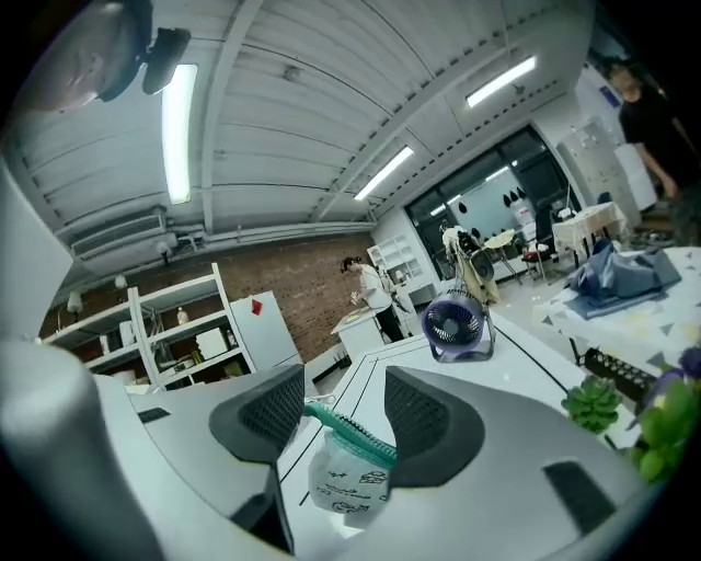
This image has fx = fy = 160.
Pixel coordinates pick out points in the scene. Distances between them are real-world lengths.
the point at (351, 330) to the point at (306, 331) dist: 0.97 m.
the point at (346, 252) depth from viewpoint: 3.63 m.
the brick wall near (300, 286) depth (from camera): 2.76 m.
